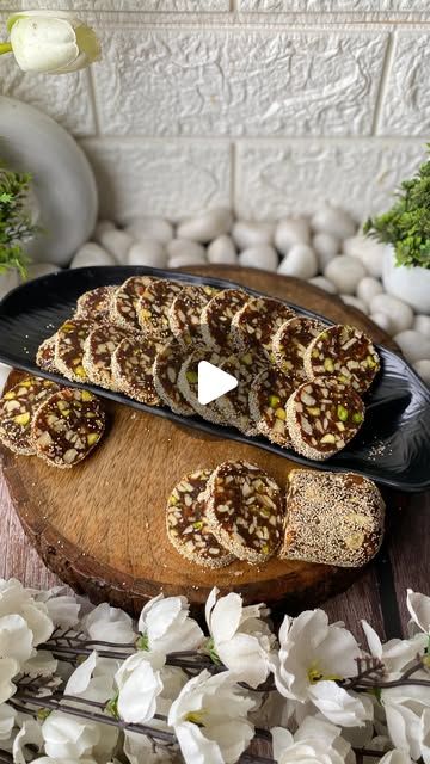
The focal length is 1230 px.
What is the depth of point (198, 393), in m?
0.573
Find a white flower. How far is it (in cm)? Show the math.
Position in the image: (319, 667)
Edges: (287, 616), (351, 725)
Span in the image = √((351 − 287)² + (725 − 616)²) = 126 px
Actual span ≈ 4.9 cm
Distance from the camera = focal length × actual span ÷ span in the image = 1230 × 4.9 ÷ 126 = 47.8 cm
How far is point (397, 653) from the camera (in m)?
0.482
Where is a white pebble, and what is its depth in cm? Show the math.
Position in the image: (206, 226)
Edges: (177, 234), (232, 217)
Span in the image = √((232 − 177)² + (234 − 217)²) = 58 px
Actual span ≈ 3.3 cm
Distance from the camera = focal length × actual span ÷ span in the image = 1230 × 3.3 ÷ 58 = 70.0 cm
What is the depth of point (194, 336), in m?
0.605
